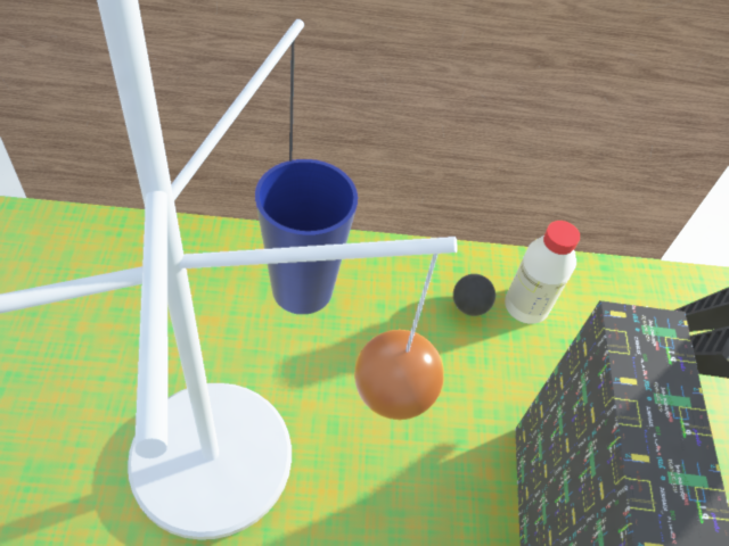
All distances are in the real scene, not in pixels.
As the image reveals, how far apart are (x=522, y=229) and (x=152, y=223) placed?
91.5 centimetres

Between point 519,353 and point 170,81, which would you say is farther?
point 170,81

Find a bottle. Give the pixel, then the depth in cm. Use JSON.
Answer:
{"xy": [542, 273], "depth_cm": 64.5}

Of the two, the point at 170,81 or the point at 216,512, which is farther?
the point at 170,81

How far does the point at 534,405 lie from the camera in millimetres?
585

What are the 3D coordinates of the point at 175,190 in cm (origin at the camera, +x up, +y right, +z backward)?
(4.0, -9.2, -33.9)

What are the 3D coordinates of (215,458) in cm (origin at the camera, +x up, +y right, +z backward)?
(-15.5, -12.4, -57.9)

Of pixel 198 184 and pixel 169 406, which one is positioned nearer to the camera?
pixel 169 406

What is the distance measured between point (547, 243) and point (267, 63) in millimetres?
345

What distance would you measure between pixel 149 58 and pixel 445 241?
2.315 ft

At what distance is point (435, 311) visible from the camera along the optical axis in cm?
70.7

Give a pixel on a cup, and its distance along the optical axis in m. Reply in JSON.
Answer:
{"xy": [304, 208], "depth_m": 0.512}

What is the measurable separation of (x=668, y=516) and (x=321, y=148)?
2.440 feet

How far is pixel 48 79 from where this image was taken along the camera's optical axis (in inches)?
36.83

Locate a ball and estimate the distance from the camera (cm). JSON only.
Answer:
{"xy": [474, 295], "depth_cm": 67.6}

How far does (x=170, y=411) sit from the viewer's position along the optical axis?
60.0 centimetres

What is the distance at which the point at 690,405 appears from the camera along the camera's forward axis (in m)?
0.426

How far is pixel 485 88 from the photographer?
3.005ft

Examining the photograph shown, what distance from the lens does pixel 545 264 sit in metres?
0.641

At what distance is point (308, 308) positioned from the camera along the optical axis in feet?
1.730
